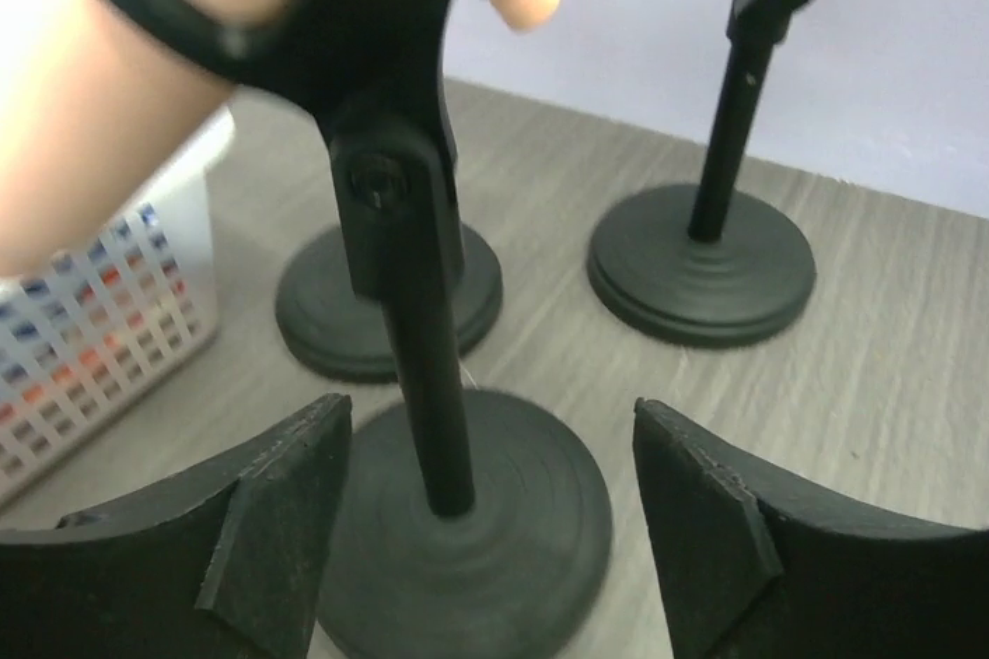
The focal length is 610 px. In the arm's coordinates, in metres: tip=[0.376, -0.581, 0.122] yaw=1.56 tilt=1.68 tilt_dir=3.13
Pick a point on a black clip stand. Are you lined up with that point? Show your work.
Black clip stand: at (701, 262)
Spot straight below the gripper: (491, 411)
Gap right in the image ~ 0.093 m
Gap up in the image ~ 0.135 m
Image right, in the arm's axes = (cos(yaw), sin(yaw)) = (cos(1.56), sin(1.56)) = (0.011, 1.000)
Image up, in the arm's axes = (-sin(yaw), cos(yaw)) = (-1.000, 0.011)
Move = gap right * image right + gap up * image up = 0.093 * (0.011, 1.000) + 0.135 * (-1.000, 0.011) = (-0.134, 0.094) m
Target = tip + move = (0.376, -0.581) + (-0.134, 0.094) = (0.242, -0.487) m
Length of the move = sqrt((-0.134)**2 + 0.094**2) = 0.164 m
Lined up (within 0.02 m)? 0.164 >= 0.02, so no
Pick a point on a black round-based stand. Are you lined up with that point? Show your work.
Black round-based stand: at (329, 322)
Spot straight below the gripper: (491, 411)
Gap right in the image ~ -0.078 m
Gap up in the image ~ 0.105 m
Image right, in the arm's axes = (cos(yaw), sin(yaw)) = (cos(1.56), sin(1.56)) = (0.011, 1.000)
Image up, in the arm's axes = (-sin(yaw), cos(yaw)) = (-1.000, 0.011)
Move = gap right * image right + gap up * image up = -0.078 * (0.011, 1.000) + 0.105 * (-1.000, 0.011) = (-0.106, -0.077) m
Target = tip + move = (0.376, -0.581) + (-0.106, -0.077) = (0.270, -0.658) m
Length of the move = sqrt((-0.106)**2 + (-0.077)**2) = 0.131 m
Lined up (within 0.02 m)? 0.131 >= 0.02, so no
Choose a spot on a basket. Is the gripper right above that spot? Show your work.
Basket: at (37, 353)
Spot straight below the gripper: (491, 411)
Gap right in the image ~ -0.157 m
Gap up in the image ~ 0.047 m
Image right, in the arm's axes = (cos(yaw), sin(yaw)) = (cos(1.56), sin(1.56)) = (0.011, 1.000)
Image up, in the arm's axes = (-sin(yaw), cos(yaw)) = (-1.000, 0.011)
Move = gap right * image right + gap up * image up = -0.157 * (0.011, 1.000) + 0.047 * (-1.000, 0.011) = (-0.049, -0.156) m
Target = tip + move = (0.376, -0.581) + (-0.049, -0.156) = (0.327, -0.737) m
Length of the move = sqrt((-0.049)**2 + (-0.156)**2) = 0.164 m
Lined up (within 0.02 m)? 0.164 >= 0.02, so no
